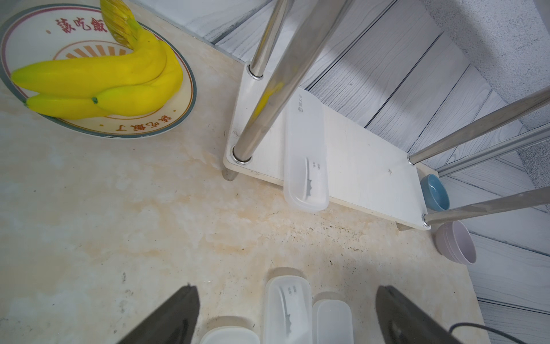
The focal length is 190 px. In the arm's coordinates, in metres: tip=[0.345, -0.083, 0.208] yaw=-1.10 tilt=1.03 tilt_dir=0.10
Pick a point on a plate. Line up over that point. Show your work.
Plate: pixel (58, 31)
Where the gripper would land: (204, 287)
Gap right in the image: about -0.229 m
Gap up in the image: about 0.276 m
Image right, in the arm's axes = (cos(yaw), sin(yaw)) = (cos(-1.10), sin(-1.10)) = (0.454, -0.891)
Image up, in the arm's axes = (-sin(yaw), cos(yaw)) = (0.891, 0.454)
Move = gap right * image right + gap up * image up = -0.229 * (0.454, -0.891) + 0.276 * (0.891, 0.454) = (0.142, 0.329) m
Goal = tip + move = (0.345, -0.083) + (0.142, 0.329) = (0.487, 0.246) m
Distance to move = sqrt(0.142^2 + 0.329^2) = 0.358 m
Lined up already (within 0.02 m)? 0.358 >= 0.02, so no
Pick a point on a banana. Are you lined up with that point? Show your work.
Banana: pixel (127, 101)
Where the gripper would land: (204, 287)
Gap right in the image: about -0.126 m
Gap up in the image: about 0.180 m
Image right, in the arm's axes = (cos(yaw), sin(yaw)) = (cos(-1.10), sin(-1.10)) = (0.454, -0.891)
Image up, in the arm's axes = (-sin(yaw), cos(yaw)) = (0.891, 0.454)
Move = gap right * image right + gap up * image up = -0.126 * (0.454, -0.891) + 0.180 * (0.891, 0.454) = (0.103, 0.194) m
Goal = tip + move = (0.345, -0.083) + (0.103, 0.194) = (0.448, 0.111) m
Distance to move = sqrt(0.103^2 + 0.194^2) = 0.220 m
Lined up (within 0.02 m)? 0.220 >= 0.02, so no
